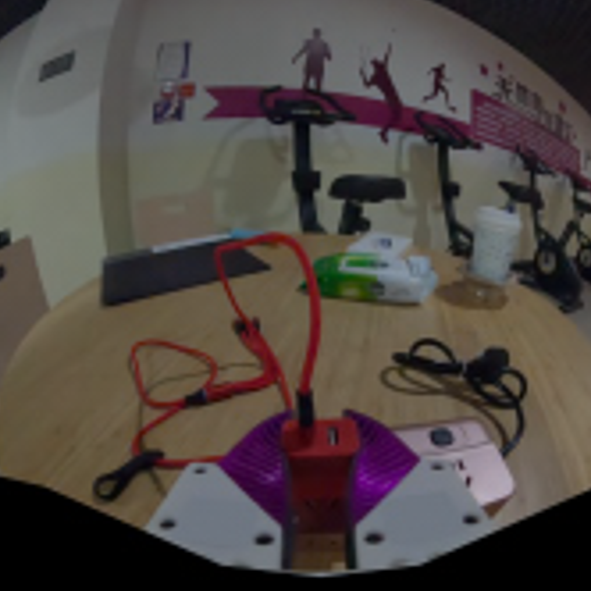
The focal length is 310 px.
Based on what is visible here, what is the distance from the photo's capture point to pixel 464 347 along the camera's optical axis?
34.4cm

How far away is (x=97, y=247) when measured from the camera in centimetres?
133.9

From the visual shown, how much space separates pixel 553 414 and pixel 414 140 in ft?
7.657

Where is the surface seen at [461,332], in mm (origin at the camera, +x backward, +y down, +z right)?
(-374, 51, 221)

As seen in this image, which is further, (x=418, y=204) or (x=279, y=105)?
(x=418, y=204)

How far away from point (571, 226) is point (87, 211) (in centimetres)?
363.2

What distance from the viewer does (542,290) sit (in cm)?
239.2

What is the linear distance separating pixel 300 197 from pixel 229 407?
4.833ft

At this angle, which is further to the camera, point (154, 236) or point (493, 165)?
point (493, 165)

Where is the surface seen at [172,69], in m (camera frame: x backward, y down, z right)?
(-1.435, -1.401, -0.806)

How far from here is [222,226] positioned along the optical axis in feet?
6.555

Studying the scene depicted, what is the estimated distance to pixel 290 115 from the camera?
1.377 metres

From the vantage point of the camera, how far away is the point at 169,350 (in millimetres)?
340

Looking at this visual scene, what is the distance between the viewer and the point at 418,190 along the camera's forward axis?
7.283ft

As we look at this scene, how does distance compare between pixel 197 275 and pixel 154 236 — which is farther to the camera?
pixel 154 236

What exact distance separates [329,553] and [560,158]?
4448mm

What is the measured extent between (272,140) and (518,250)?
9.523 ft

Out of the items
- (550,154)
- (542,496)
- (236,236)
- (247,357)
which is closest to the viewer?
(542,496)

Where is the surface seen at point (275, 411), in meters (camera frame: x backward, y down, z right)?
(-0.260, 0.101, -0.018)

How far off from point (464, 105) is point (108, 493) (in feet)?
9.787

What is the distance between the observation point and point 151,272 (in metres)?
0.542

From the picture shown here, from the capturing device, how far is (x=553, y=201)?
2690 millimetres

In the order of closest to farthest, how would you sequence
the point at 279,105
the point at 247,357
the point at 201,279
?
the point at 247,357, the point at 201,279, the point at 279,105
